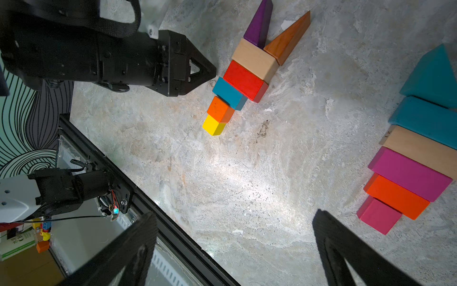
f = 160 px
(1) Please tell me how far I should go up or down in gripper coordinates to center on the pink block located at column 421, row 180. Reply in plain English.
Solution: The TCP, moving up or down in the gripper frame to center on the pink block located at column 421, row 180, needs to go 2.3cm down.
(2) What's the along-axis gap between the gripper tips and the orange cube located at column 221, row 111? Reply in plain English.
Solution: Measured along the approach axis, the fingertips are short of the orange cube located at column 221, row 111 by 18.0cm.
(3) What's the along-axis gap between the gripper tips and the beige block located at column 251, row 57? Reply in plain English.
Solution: Measured along the approach axis, the fingertips are short of the beige block located at column 251, row 57 by 18.7cm.
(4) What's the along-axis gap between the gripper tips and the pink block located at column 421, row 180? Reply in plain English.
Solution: Measured along the approach axis, the fingertips are short of the pink block located at column 421, row 180 by 7.5cm.
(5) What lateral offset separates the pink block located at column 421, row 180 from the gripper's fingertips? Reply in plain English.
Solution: For the fingers to line up with the pink block located at column 421, row 180, the hand should shift 20.0cm right.
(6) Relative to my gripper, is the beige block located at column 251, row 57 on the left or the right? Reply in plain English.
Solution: The lateral correction needed for the beige block located at column 251, row 57 is to the right.
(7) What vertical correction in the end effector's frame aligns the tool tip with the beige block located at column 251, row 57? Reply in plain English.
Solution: The gripper's vertical error to the beige block located at column 251, row 57, expressed in its own frame, is 8.6cm up.
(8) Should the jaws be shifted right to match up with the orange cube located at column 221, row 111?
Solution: no
